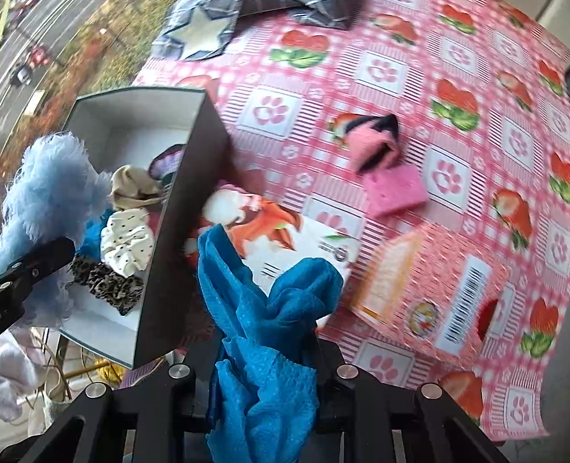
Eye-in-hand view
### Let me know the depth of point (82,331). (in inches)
9.4 inches.

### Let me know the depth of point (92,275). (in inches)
10.6 inches.

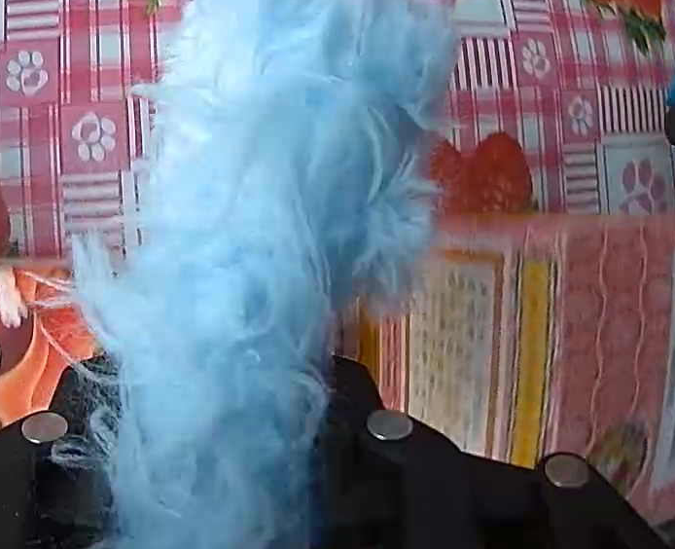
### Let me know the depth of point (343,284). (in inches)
3.6 inches.

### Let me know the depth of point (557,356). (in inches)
4.9 inches.

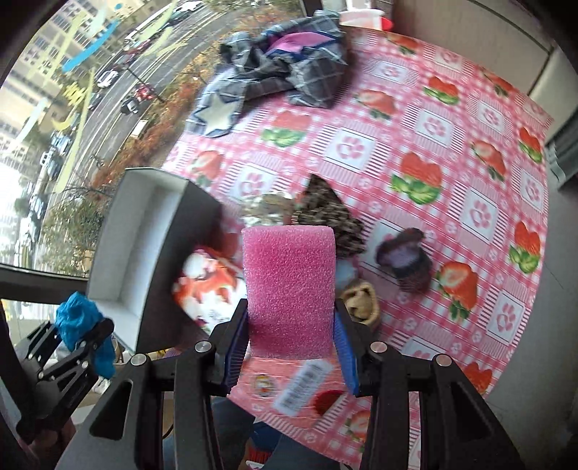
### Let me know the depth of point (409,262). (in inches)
9.4 inches.

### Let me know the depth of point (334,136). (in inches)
13.4 inches.

